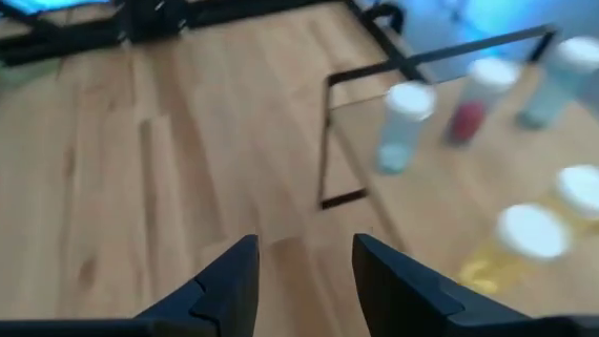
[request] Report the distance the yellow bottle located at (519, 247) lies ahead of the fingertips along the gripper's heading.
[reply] 3 centimeters in the pointing direction.
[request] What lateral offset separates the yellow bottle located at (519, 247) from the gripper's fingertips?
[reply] Around 9 centimeters right.
